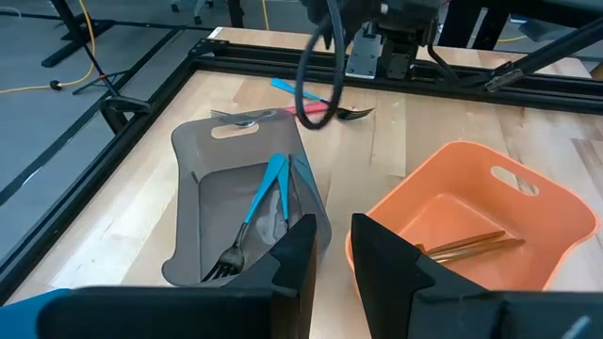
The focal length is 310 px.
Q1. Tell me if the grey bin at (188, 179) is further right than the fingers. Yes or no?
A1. no

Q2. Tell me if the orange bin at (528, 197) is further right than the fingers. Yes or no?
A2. yes

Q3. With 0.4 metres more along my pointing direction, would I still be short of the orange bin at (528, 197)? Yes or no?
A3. no

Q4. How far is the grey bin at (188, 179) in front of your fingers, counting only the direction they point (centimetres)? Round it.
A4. 26 centimetres along the approach axis.

